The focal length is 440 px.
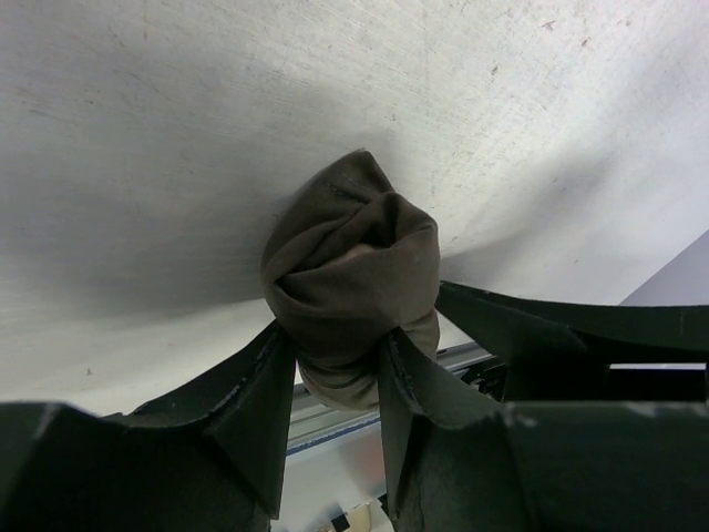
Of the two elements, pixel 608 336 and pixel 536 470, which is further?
pixel 608 336

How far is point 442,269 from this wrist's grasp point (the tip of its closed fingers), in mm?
90

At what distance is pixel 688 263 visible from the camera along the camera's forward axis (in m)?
0.64

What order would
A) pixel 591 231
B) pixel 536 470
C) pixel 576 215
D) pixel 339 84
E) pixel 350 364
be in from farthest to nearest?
pixel 591 231, pixel 576 215, pixel 350 364, pixel 339 84, pixel 536 470

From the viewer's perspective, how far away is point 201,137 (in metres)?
0.10

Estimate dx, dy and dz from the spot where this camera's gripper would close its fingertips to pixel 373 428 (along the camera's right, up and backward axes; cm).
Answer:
(2.5, -12.8, -25.2)

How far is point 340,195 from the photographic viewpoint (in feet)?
0.43

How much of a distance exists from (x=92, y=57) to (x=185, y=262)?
60 millimetres

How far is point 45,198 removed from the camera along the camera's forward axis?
90 mm

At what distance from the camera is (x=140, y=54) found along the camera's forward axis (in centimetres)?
8.0

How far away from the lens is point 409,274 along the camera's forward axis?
127mm

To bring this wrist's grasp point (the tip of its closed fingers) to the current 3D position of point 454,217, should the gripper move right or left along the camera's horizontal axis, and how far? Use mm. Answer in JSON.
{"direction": "right", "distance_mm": 49}

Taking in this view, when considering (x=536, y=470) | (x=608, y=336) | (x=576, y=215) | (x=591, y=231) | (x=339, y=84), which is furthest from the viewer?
(x=591, y=231)

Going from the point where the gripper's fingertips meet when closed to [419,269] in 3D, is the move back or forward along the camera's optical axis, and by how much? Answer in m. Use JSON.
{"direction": "back", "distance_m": 0.021}

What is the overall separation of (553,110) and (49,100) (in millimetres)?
161

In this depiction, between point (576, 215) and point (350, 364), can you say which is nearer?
point (350, 364)

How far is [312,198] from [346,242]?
0.02 meters

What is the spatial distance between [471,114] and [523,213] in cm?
9.6

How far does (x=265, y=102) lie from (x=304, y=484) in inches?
16.89

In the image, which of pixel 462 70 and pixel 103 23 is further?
pixel 462 70

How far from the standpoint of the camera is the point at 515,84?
0.14 metres

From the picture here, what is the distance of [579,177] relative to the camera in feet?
0.74

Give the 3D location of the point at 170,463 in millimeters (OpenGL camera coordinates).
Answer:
(-20, -22, -48)

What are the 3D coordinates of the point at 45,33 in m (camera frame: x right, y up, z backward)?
(-0.050, 0.039, -0.070)

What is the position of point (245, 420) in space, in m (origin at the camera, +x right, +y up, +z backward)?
(-0.017, -0.024, -0.069)

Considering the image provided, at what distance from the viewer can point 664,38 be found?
167 millimetres
